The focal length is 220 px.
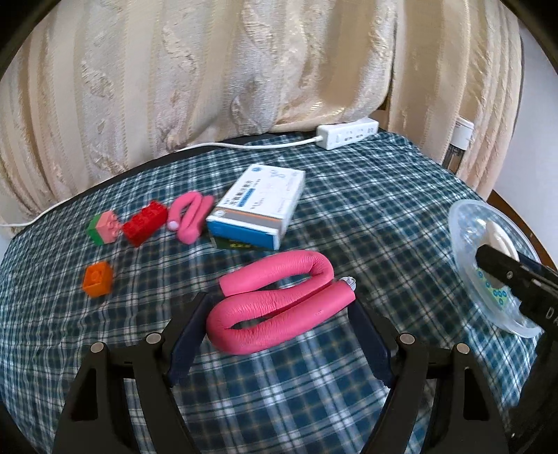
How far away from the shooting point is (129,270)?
0.20 metres

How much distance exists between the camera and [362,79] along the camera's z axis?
294 millimetres

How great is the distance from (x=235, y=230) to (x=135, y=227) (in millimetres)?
145

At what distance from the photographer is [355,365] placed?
13.4cm

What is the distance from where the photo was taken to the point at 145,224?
22.2 centimetres

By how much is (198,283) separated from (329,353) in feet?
0.43

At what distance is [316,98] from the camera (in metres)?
0.39

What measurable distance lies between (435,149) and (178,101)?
0.65 meters

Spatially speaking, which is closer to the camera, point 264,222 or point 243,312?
point 243,312

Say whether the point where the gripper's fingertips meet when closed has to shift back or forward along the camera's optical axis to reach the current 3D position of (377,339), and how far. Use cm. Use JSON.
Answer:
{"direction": "back", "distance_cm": 5.7}

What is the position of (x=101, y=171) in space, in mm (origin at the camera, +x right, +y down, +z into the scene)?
(-398, -144, 339)

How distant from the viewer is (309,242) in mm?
221

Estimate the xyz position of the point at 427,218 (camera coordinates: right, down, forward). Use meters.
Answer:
(0.201, -0.024, 0.241)

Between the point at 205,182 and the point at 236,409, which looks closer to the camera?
the point at 236,409

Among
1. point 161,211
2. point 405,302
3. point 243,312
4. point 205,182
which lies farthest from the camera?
point 205,182

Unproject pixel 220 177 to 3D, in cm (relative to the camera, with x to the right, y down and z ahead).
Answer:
(-9.2, -9.1, 31.6)

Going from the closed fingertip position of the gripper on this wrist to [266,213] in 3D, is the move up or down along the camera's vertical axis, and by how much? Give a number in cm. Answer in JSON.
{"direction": "up", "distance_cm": 5.4}

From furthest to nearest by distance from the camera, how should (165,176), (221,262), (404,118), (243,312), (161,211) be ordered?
(404,118) > (165,176) > (161,211) > (221,262) > (243,312)

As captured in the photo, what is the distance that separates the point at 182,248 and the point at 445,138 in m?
0.67

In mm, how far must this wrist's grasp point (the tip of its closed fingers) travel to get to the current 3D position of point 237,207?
88

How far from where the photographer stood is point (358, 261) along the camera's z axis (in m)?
0.20

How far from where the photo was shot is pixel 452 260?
19.4cm

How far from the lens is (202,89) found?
0.30m

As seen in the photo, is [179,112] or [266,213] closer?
[266,213]

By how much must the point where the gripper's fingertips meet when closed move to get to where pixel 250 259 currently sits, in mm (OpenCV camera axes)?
(-28, -12, 76)

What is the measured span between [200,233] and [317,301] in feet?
0.53

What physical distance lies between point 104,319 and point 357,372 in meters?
0.24
